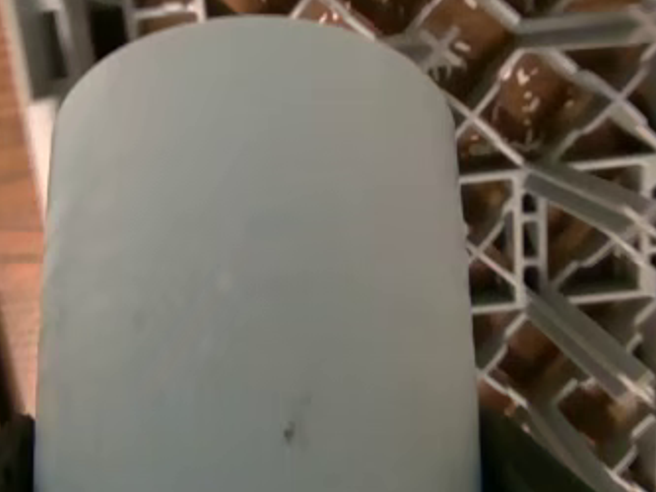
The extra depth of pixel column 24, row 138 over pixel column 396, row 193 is 0.17 m.
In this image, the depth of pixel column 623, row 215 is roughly 0.20 m.
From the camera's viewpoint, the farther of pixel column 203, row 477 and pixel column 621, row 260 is pixel column 621, row 260.
